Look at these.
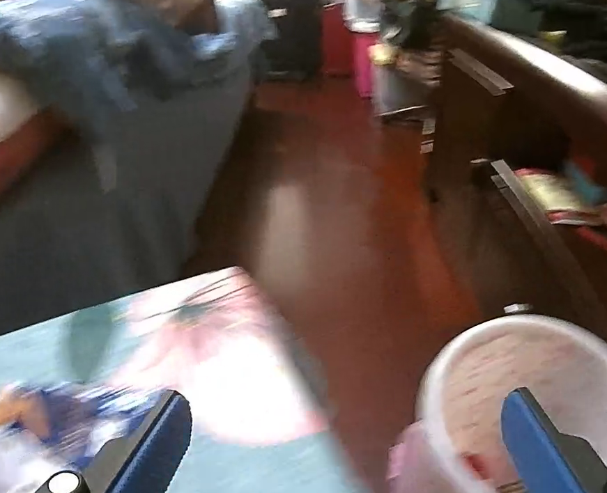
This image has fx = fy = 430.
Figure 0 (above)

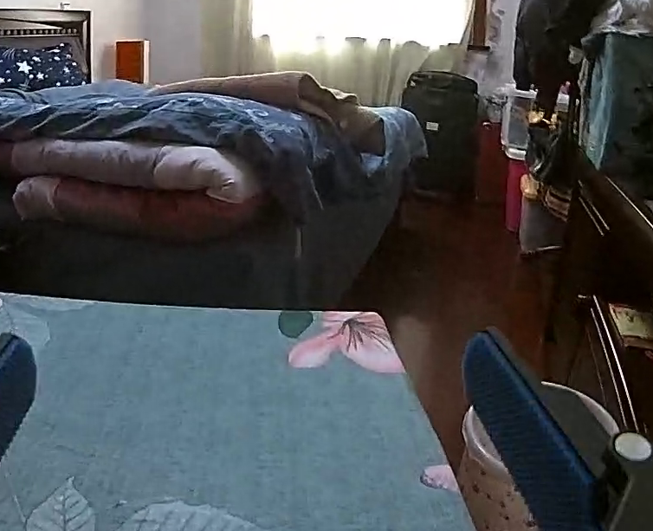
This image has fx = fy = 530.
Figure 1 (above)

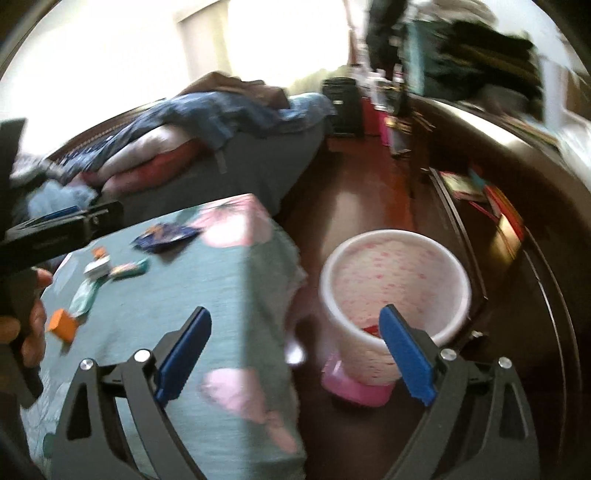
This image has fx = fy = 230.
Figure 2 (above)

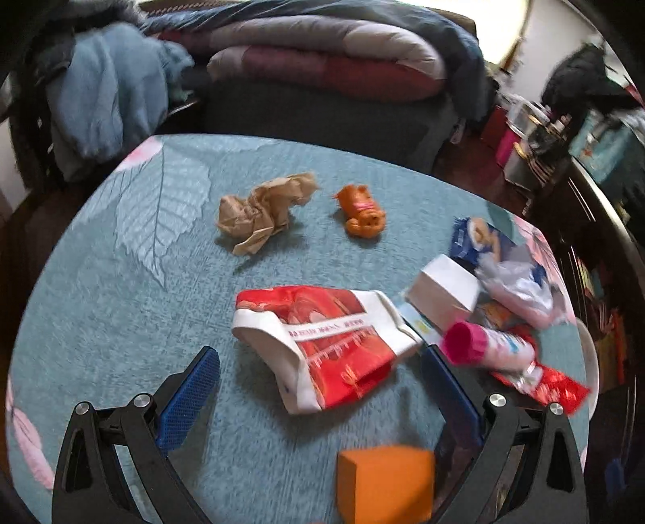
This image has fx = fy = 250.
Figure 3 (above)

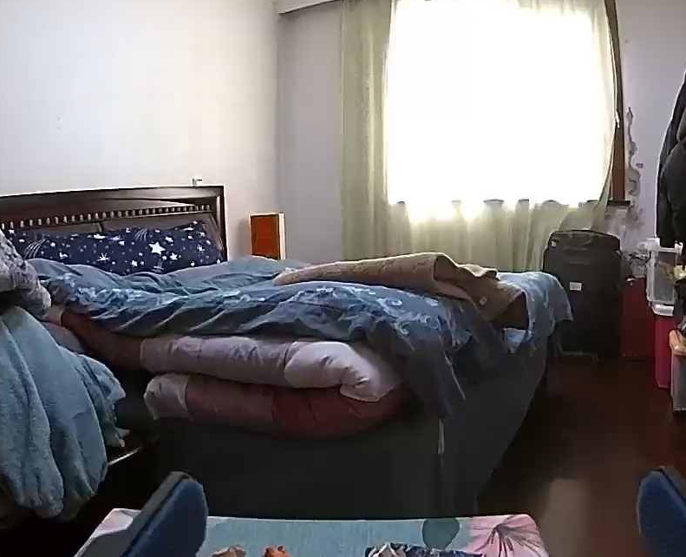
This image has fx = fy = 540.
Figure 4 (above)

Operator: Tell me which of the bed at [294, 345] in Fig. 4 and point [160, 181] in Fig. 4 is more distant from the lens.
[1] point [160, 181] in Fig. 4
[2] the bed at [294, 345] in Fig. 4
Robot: 1
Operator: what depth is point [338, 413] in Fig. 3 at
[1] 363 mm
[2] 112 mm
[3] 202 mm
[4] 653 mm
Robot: 2
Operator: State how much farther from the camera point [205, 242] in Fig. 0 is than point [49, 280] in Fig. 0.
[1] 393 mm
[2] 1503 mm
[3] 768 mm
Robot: 3
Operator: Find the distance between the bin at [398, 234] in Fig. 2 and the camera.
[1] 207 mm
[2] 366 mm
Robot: 2
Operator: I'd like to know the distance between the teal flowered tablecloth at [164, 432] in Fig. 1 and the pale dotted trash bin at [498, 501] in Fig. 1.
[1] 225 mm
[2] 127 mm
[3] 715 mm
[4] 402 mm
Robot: 4
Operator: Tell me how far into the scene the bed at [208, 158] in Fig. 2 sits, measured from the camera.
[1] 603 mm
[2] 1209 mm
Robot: 1
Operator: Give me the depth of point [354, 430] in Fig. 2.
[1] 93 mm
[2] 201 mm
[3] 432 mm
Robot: 3
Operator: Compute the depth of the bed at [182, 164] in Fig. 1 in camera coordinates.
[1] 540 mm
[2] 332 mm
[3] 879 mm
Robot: 3
